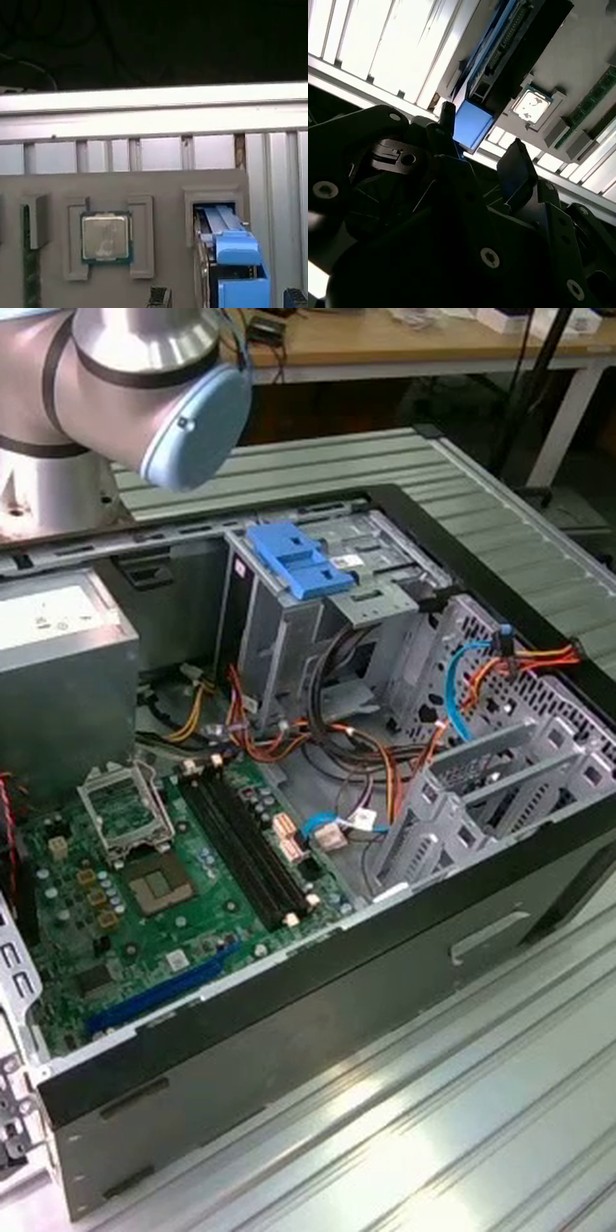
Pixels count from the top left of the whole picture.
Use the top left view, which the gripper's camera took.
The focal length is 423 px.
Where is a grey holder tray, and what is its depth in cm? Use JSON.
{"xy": [164, 187], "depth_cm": 30.7}
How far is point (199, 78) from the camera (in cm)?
112.7
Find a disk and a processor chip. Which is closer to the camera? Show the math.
Disk: pixel (242, 303), depth ≈ 15.9 cm
Processor chip: pixel (106, 237), depth ≈ 29.4 cm
Comparison: 15.9 < 29.4
Closer to the camera: disk
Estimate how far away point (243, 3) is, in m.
1.127
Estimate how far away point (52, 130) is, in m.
0.313
